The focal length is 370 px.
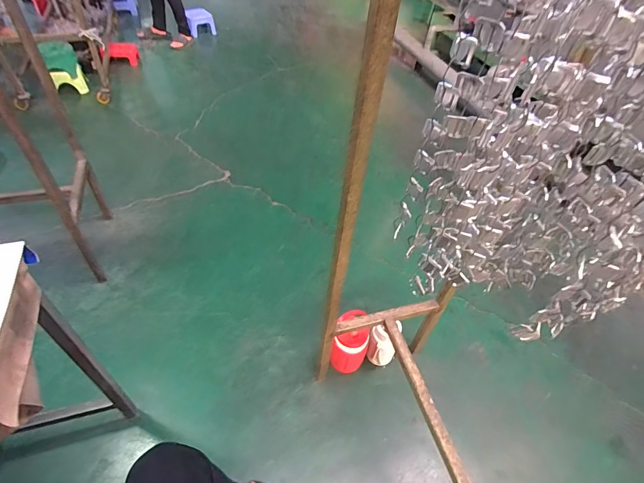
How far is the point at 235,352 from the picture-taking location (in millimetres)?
1330

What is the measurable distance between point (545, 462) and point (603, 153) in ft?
3.860

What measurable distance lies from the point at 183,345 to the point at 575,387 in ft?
4.690

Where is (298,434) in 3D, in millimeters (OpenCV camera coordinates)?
(-76, 610, 1174)

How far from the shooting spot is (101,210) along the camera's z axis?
1.637 m

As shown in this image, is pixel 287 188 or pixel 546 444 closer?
pixel 546 444

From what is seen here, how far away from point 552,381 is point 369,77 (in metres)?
1.382

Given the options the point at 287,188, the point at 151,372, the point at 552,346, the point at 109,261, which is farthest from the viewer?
the point at 287,188

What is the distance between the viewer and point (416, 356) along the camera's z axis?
52.15 inches

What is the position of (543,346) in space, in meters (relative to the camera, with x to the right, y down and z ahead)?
(0.832, 0.397, 1.397)

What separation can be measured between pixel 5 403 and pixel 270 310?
1.014 m

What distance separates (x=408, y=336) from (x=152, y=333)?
92.2 centimetres

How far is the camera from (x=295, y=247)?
1.725 metres

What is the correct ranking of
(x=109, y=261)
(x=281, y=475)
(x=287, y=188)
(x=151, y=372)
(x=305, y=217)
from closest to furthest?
(x=281, y=475) → (x=151, y=372) → (x=109, y=261) → (x=305, y=217) → (x=287, y=188)

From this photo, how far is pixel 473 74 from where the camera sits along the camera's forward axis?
1.433 ft

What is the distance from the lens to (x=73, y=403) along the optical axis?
1.113 m

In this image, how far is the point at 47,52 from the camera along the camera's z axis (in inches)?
83.09

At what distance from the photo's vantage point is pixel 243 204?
1.868 m

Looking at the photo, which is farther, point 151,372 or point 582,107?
point 151,372

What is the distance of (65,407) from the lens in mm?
1069

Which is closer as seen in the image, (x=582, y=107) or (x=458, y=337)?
(x=582, y=107)

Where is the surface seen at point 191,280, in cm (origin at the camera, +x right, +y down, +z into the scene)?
(-53.9, 16.0, 153.6)

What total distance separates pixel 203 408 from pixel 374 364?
59.0cm
